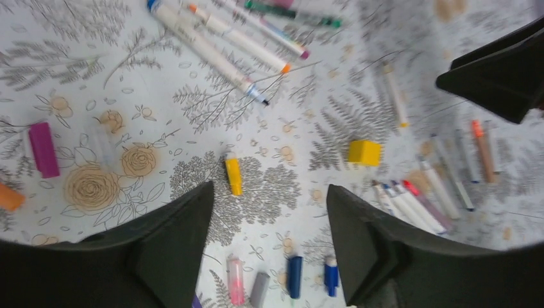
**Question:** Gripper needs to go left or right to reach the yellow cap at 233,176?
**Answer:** left

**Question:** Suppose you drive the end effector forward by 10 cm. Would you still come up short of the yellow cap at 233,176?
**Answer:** no

